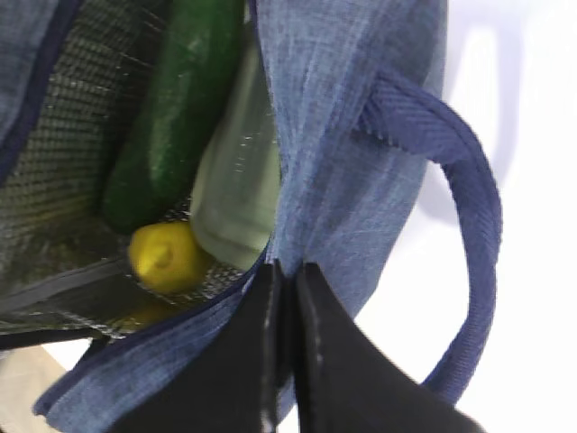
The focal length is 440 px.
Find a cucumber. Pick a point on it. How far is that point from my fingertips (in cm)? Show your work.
Where the fingertips would meet: at (286, 292), depth ~ 12.1 cm
Cucumber: at (176, 108), depth ~ 19.6 cm
Forward = object depth - fingertip depth = 19.6 - 12.1 = 7.5 cm
Right of the fingertips ~ -4.9 cm
Down from the fingertips ~ -6.6 cm
Distance = sqrt(forward**2 + right**2 + down**2) = sqrt(7.5**2 + (-4.9)**2 + (-6.6)**2) = 11.1 cm
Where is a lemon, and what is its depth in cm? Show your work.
Location: (164, 257)
Edges: (146, 226), (190, 291)
Span in the image = sqrt((190 - 146)**2 + (291 - 226)**2) = 78 px
Physical span ~ 4.0 cm
Distance from the camera = focal length * physical span / span in the image = 440 * 4.0 / 78 = 22.6 cm
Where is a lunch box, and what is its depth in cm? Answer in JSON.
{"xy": [236, 180], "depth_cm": 21.0}
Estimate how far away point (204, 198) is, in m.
0.217
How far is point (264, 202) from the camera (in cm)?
20.8
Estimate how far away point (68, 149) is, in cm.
20.5
